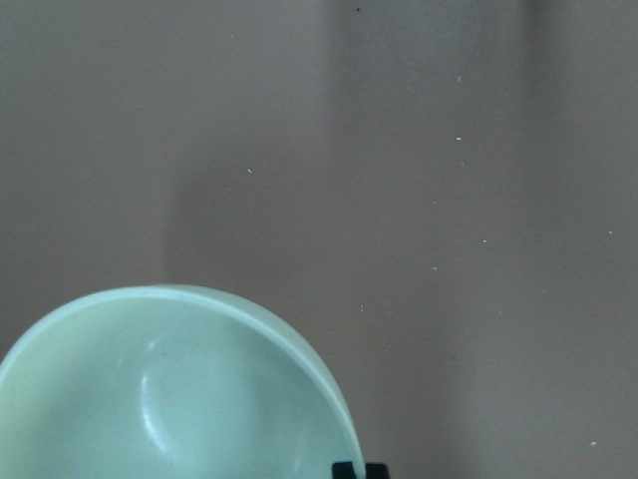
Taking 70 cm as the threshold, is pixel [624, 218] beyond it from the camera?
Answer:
no
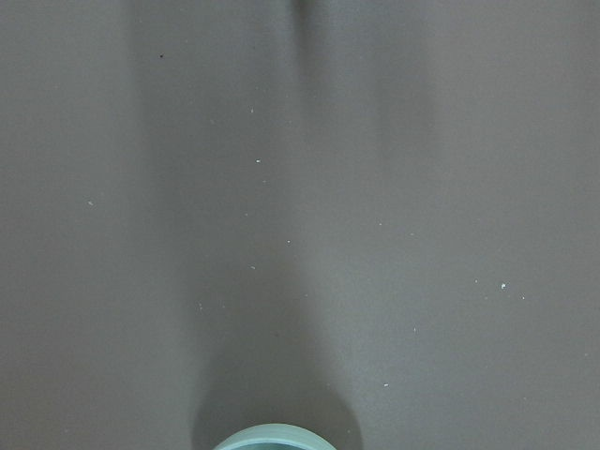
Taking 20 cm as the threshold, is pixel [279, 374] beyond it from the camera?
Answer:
yes
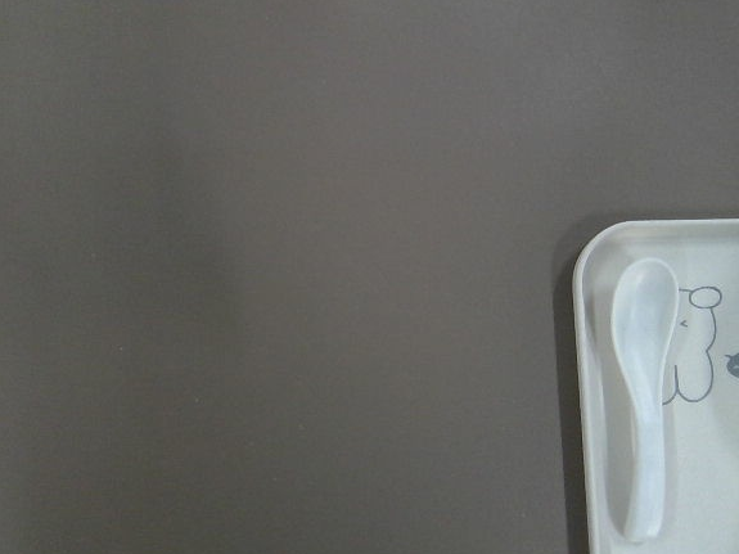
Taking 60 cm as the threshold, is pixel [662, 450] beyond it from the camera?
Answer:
no
